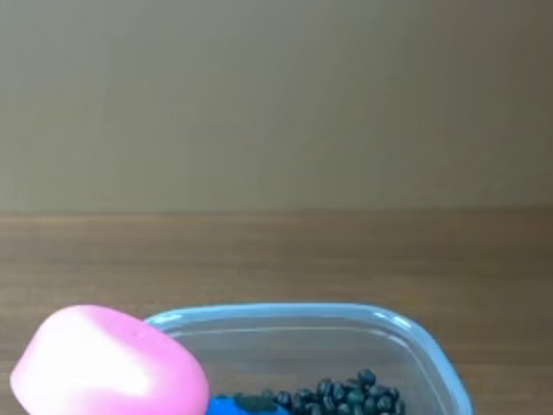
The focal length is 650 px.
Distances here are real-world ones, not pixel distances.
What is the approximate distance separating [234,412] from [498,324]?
0.25 metres

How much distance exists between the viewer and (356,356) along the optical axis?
0.35 meters

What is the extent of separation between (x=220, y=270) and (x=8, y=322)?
17.0cm

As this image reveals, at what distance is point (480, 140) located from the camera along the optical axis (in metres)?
0.65

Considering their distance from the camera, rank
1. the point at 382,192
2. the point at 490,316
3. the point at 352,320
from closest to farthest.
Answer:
the point at 352,320 < the point at 490,316 < the point at 382,192

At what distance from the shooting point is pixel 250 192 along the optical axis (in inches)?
25.14

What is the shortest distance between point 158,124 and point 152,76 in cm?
4.5

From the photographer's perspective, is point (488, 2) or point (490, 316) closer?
point (490, 316)

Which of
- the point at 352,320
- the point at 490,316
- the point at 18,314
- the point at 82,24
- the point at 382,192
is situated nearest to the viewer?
the point at 352,320

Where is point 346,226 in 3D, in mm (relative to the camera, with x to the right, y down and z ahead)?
(65, 18, 617)

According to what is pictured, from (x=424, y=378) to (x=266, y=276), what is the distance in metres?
0.22

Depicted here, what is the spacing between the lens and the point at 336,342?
35.0cm

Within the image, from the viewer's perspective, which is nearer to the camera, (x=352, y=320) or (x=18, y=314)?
(x=352, y=320)

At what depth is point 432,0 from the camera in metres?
0.59

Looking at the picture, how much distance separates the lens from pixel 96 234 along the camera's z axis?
22.89 inches

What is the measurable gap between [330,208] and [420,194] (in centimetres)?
9.1

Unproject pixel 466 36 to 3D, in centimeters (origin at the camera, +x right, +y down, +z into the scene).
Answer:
(17.0, -15.4, 60.3)

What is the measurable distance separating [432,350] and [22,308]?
301 mm

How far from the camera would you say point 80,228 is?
1.946ft

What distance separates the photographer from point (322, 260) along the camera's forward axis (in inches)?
21.90

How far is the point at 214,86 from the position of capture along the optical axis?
59.2 centimetres

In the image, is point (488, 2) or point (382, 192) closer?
point (488, 2)

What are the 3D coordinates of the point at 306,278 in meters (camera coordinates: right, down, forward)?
(0.023, 0.057, 0.526)
